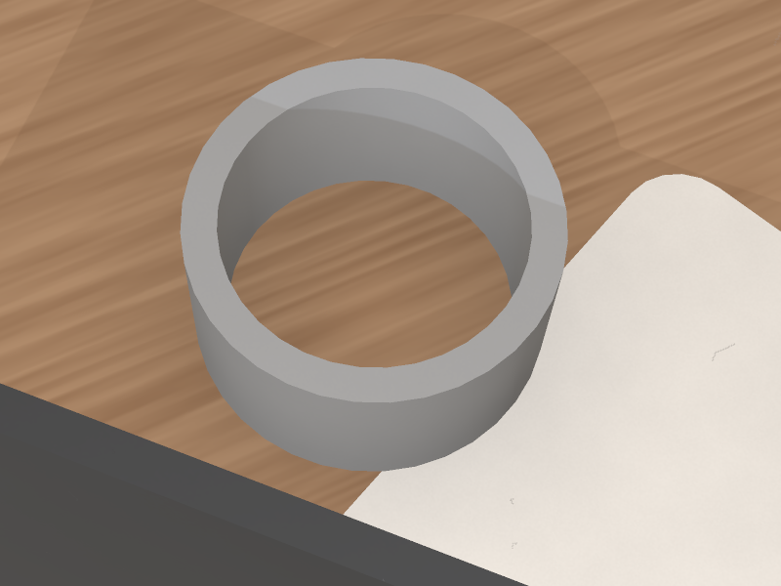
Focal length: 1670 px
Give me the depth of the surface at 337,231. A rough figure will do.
That's 46cm.
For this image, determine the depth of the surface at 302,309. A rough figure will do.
It's roughly 45cm from the lens.
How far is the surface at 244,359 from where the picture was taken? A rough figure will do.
I'd say 39cm.
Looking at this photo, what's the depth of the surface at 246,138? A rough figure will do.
Looks like 41cm.
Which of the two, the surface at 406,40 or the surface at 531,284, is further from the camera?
the surface at 406,40
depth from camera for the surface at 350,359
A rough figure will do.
The depth is 44cm.
